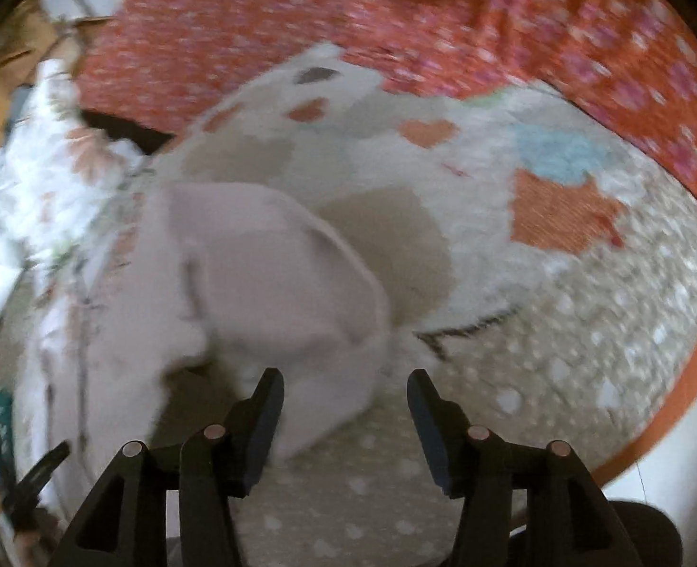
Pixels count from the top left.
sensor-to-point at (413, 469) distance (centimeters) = 11.7
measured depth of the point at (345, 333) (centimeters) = 15.9
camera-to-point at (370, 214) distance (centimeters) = 20.0
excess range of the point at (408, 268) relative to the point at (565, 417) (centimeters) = 6.9
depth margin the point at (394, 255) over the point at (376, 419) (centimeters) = 4.2
